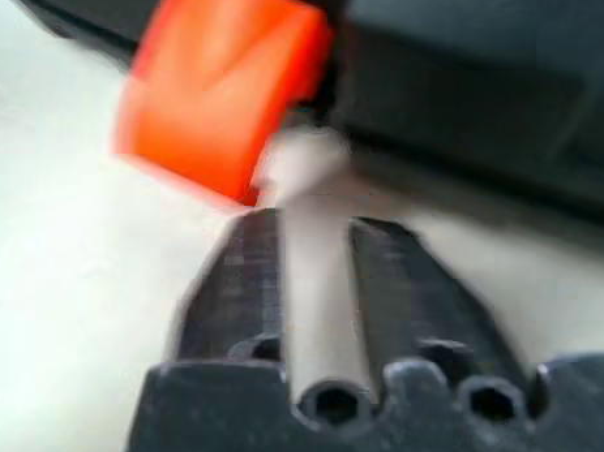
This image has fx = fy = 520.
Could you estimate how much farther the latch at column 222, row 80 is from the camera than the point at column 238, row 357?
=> 2.2 cm
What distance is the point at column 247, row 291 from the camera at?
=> 7.2 cm
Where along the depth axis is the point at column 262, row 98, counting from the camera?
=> 8.5 cm
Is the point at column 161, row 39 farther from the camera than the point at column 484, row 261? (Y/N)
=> N
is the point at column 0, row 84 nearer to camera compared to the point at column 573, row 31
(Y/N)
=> N
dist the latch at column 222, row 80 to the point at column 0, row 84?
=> 9.5 cm
